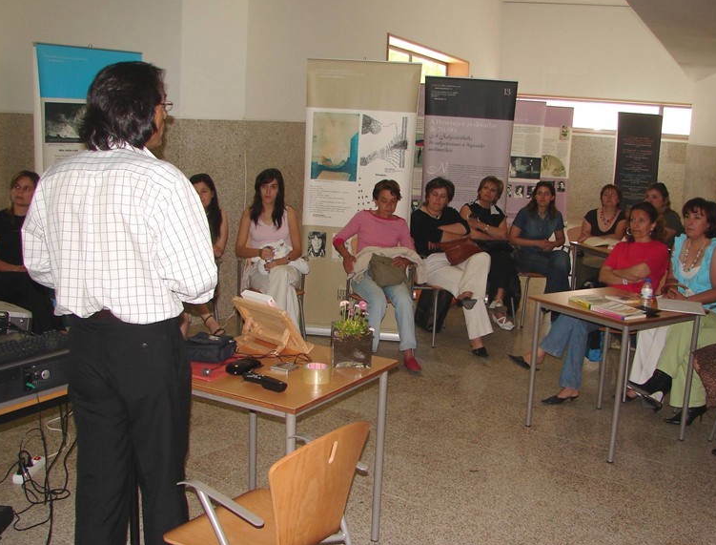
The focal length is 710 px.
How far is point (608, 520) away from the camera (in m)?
3.13

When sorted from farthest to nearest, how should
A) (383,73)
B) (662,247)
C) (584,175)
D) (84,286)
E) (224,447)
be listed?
1. (584,175)
2. (383,73)
3. (662,247)
4. (224,447)
5. (84,286)

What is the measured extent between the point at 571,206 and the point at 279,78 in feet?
19.8

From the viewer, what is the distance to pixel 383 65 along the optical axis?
5.71 meters

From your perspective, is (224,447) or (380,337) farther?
(380,337)

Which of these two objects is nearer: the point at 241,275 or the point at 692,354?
the point at 692,354

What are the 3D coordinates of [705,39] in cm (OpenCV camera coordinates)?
(370, -247, 755)

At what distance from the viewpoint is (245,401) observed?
2.35 m

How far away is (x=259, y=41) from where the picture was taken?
6.52m

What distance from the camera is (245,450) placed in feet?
12.2

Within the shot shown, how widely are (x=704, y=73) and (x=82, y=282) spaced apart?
31.9 ft

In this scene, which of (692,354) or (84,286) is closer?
(84,286)

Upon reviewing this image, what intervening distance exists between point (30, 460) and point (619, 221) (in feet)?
17.8

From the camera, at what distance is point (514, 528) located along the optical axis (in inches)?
119

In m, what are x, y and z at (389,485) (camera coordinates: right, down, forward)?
(0.15, 1.02, 3.38)

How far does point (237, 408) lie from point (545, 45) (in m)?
9.03

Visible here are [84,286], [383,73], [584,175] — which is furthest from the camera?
[584,175]

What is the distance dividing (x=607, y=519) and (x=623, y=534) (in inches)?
4.8

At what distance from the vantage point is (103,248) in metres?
1.93

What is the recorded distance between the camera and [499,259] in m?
6.47

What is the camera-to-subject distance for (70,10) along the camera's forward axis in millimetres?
5808

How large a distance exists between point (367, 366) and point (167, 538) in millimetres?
1032

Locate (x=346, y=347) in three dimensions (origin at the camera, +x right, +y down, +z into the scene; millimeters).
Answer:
(-44, 288, 2706)
